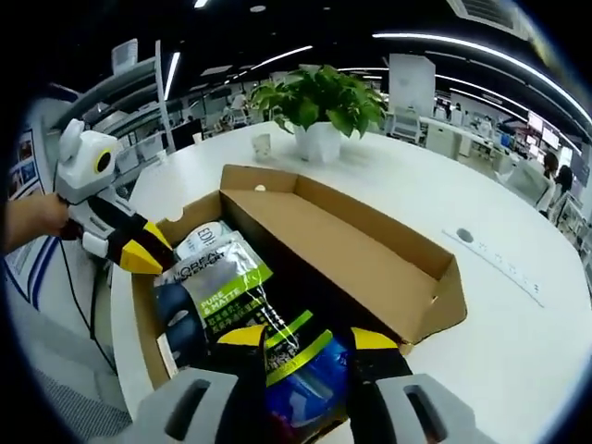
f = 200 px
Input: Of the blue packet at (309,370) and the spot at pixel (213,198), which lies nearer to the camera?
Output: The blue packet at (309,370).
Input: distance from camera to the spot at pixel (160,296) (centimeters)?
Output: 14.7 cm.
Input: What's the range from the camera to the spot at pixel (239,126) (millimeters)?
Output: 4304 mm.
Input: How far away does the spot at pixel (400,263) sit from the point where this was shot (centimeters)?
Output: 21.5 cm.
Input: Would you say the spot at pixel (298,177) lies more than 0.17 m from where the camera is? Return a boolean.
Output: True
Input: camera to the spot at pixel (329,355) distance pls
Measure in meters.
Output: 0.126 m.
